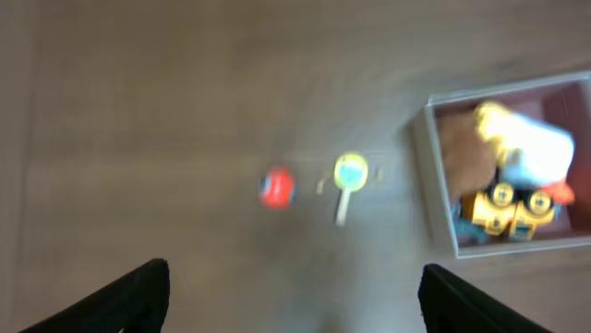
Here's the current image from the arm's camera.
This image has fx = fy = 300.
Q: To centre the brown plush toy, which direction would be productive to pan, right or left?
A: right
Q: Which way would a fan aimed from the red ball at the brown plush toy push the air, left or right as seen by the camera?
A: right
